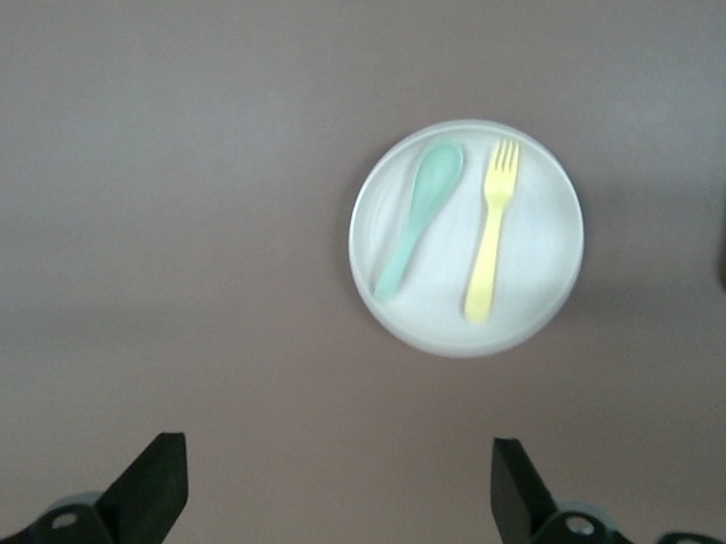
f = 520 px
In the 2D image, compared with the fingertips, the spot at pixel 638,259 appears higher.
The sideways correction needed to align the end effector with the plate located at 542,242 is 0.161 meters to the right.
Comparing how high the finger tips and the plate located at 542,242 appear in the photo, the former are lower.
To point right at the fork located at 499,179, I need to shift 0.120 meters to the right and 0.116 meters up.
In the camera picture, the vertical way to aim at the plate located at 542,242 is up.
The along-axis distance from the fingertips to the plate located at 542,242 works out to 0.302 meters.
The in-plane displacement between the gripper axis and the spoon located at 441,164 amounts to 0.069 meters to the right and 0.129 meters up.
